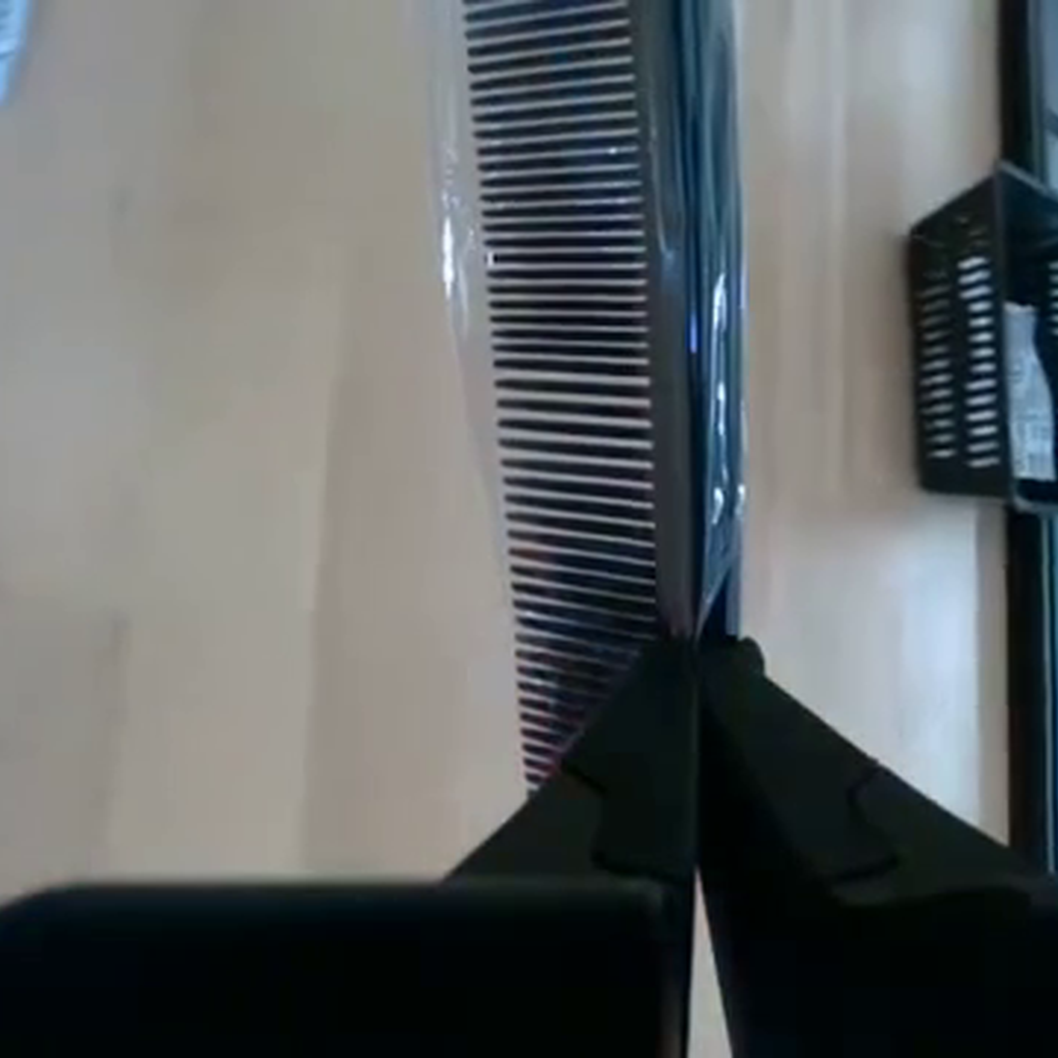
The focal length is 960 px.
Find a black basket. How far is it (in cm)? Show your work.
Location: (997, 230)
Edge pixels: (999, 169), (1018, 503)
Apparent size = sqrt((1018 - 999)^2 + (503 - 169)^2) = 335 px
Physical size ≈ 14.9 cm
Distance from the camera = focal length * physical size / apparent size = 960 * 14.9 / 335 = 42.7 cm
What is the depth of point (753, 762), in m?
0.077
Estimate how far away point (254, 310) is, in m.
0.247
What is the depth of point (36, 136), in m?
0.216
